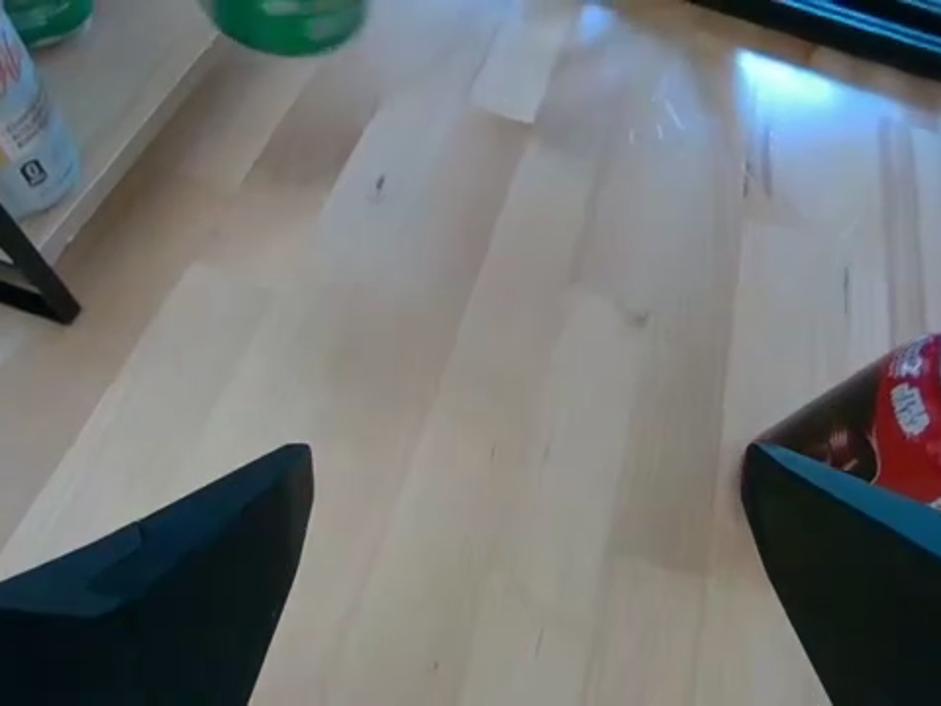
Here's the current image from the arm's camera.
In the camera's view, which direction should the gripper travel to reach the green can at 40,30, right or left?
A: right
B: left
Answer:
B: left
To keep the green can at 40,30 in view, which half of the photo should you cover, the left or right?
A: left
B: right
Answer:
B: right
